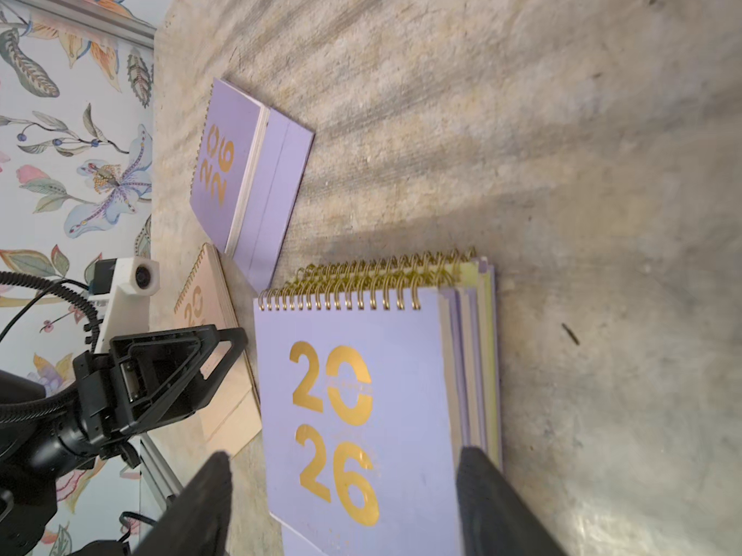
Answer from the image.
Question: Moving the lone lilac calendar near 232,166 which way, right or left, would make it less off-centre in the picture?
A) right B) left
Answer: A

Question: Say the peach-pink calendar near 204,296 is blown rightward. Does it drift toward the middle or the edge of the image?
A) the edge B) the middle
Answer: B

